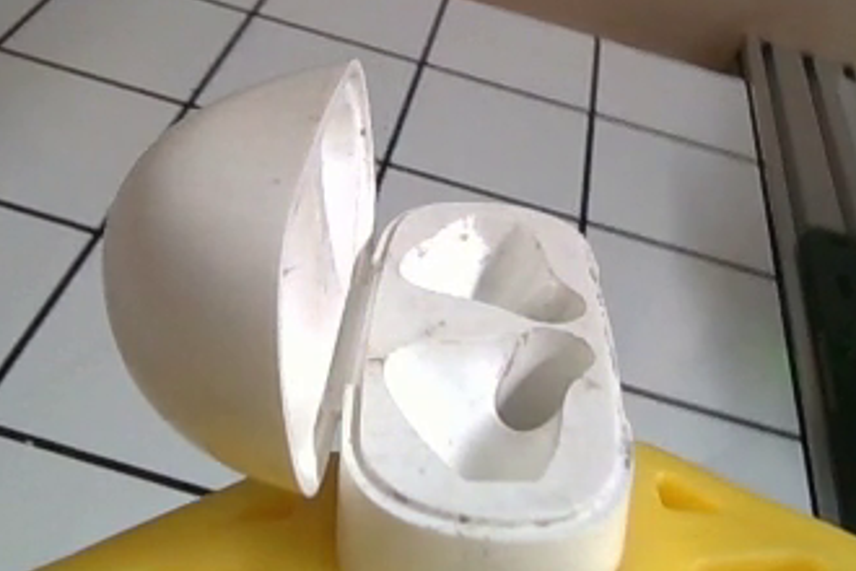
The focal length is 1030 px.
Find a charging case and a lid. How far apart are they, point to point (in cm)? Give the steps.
Charging case: at (439, 349), depth ≈ 7.5 cm
Lid: at (237, 232), depth ≈ 6.8 cm
Offset across the image ≈ 1.6 cm
Depth offset = 7.5 - 6.8 = 0.7 cm
Straight-line distance = sqrt(offset across the image^2 + depth offset^2) = sqrt(1.6^2 + 0.7^2) = 1.7 cm
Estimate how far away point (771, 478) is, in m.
0.397
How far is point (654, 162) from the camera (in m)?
0.559
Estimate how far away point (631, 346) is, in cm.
43.8
